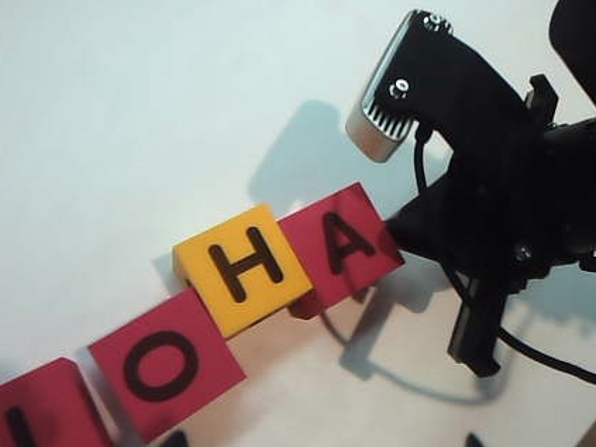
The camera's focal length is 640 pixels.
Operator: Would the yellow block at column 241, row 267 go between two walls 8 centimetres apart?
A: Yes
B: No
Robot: A
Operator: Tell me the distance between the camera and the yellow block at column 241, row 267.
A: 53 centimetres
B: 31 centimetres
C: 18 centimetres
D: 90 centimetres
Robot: B
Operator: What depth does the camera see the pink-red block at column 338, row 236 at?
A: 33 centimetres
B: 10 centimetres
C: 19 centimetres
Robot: A
